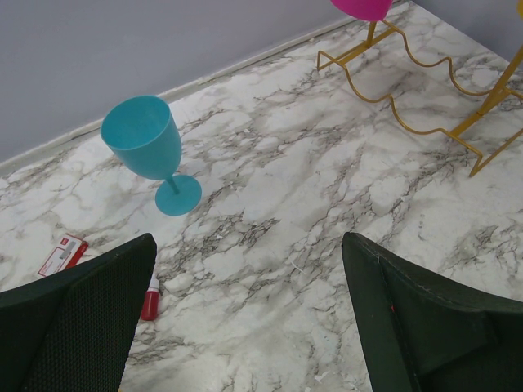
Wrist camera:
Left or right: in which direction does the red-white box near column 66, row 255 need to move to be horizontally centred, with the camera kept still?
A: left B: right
B
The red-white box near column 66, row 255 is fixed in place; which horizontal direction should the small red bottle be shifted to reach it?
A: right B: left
B
